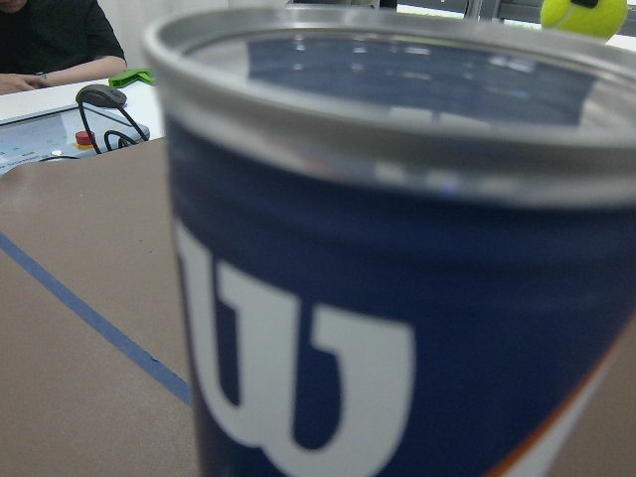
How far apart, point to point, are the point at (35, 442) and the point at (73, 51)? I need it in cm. 139.9
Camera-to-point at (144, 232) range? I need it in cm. 40.8
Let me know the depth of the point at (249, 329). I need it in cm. 10.9
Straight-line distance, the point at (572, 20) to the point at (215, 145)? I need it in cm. 40.0
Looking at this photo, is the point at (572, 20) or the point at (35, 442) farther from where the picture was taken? point at (572, 20)
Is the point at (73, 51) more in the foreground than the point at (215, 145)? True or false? false
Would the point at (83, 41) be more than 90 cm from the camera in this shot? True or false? true
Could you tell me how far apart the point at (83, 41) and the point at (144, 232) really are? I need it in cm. 122.3
